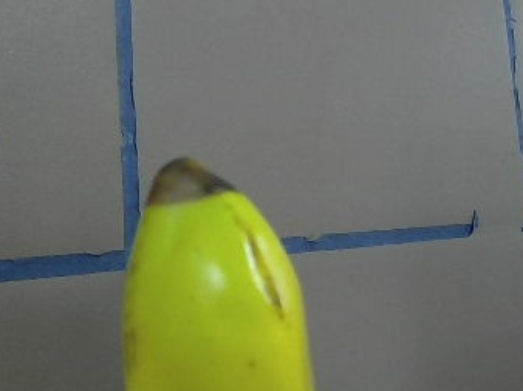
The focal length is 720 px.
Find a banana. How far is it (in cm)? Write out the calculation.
Position in the image: (220, 382)
Edges: (124, 309), (302, 309)
Size in pixels = 302 − 124 = 178 px
Actual size ≈ 3.1 cm
Depth = focal length × actual size ÷ size in pixels = 720 × 3.1 ÷ 178 = 12.5 cm
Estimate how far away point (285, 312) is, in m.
0.123
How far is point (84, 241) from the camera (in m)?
0.349
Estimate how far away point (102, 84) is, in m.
0.370
